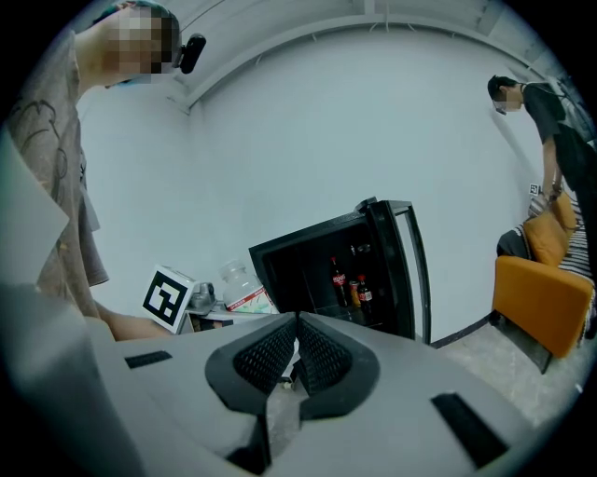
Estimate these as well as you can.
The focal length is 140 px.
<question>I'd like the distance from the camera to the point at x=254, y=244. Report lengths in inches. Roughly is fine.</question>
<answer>Roughly 34 inches.</answer>
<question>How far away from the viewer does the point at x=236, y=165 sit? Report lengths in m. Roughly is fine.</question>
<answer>Estimated at 0.86 meters.</answer>
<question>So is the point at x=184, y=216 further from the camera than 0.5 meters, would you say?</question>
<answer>Yes</answer>
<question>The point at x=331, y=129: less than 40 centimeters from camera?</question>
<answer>No</answer>
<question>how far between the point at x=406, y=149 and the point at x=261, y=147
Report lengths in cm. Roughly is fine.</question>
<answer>89 centimeters</answer>
